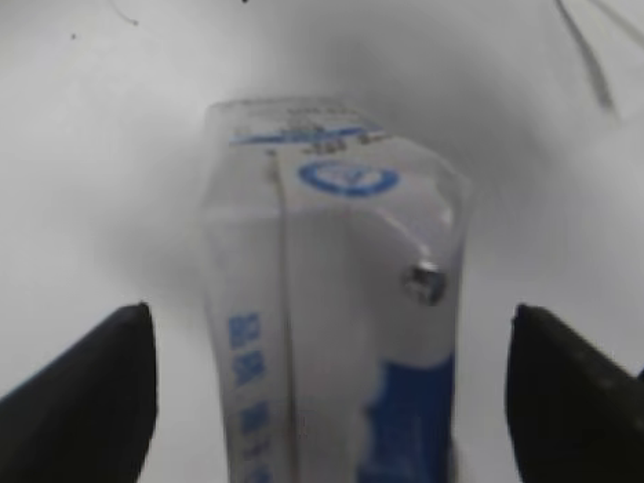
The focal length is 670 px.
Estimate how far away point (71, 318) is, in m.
0.193
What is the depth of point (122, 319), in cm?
11.1
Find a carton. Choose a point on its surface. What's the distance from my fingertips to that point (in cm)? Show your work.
Where the fingertips would meet: pixel (333, 359), depth ~ 12.0 cm
Carton: pixel (339, 279), depth ~ 8.7 cm
Forward = object depth - fingertip depth = 8.7 - 12.0 = -3.3 cm
Right of the fingertips ~ 0.0 cm
Down from the fingertips ~ -1.9 cm
Total distance = sqrt(forward**2 + right**2 + down**2) = sqrt((-3.3)**2 + 0.0**2 + (-1.9)**2) = 3.8 cm
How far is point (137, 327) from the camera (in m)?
0.108
